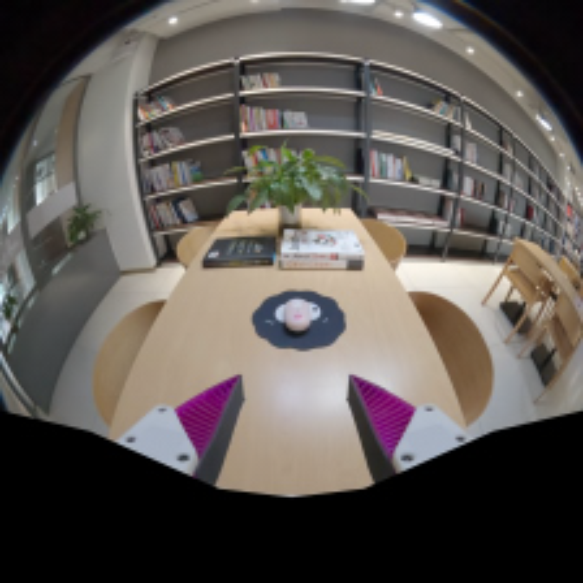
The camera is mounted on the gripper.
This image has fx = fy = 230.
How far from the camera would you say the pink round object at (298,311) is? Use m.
roughly 0.508 m
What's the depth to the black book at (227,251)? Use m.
roughly 0.773 m
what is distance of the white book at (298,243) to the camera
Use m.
roughly 0.752 m
